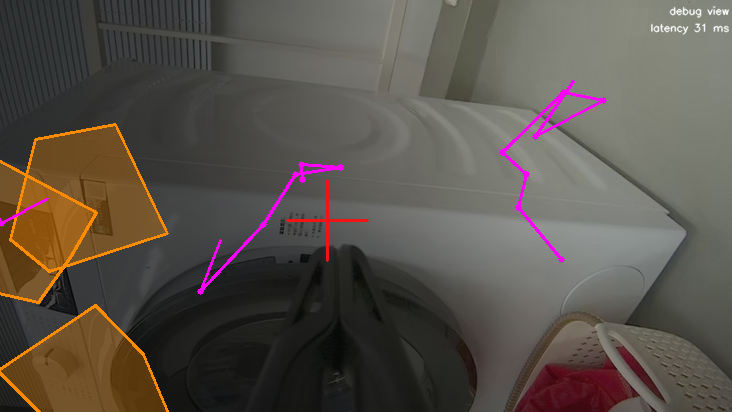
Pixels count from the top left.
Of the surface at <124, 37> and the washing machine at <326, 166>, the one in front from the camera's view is the washing machine at <326, 166>.
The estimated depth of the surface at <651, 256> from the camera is 53.9 cm.
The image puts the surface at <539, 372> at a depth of 60.0 cm.
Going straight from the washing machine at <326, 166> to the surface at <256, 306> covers 18.1 cm.
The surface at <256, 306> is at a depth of 47.0 cm.
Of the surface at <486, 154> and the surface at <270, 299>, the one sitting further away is the surface at <486, 154>.
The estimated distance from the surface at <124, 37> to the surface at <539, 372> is 128.4 cm.
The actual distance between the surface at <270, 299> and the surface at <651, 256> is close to 45.8 cm.
